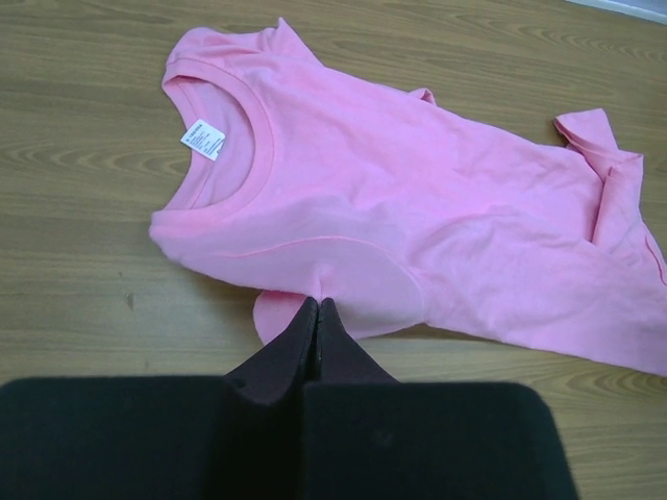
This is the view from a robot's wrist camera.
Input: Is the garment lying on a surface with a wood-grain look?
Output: Yes, it is.
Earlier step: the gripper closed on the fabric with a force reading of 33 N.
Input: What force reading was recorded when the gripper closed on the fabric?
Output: 33 N
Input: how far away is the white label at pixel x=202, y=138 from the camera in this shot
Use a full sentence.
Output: Measured from the camera, the white label at pixel x=202, y=138 is 399 mm away.
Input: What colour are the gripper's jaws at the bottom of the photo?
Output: Black
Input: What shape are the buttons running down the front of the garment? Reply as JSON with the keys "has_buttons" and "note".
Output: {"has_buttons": false, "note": "No buttons can be seen on the garment; the part in view is plain fabric with a round neckline."}
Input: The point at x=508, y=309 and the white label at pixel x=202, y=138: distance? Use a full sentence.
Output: The distance from the point at x=508, y=309 to the white label at pixel x=202, y=138 is 360 mm.
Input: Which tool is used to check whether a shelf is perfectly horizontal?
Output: A spirit level
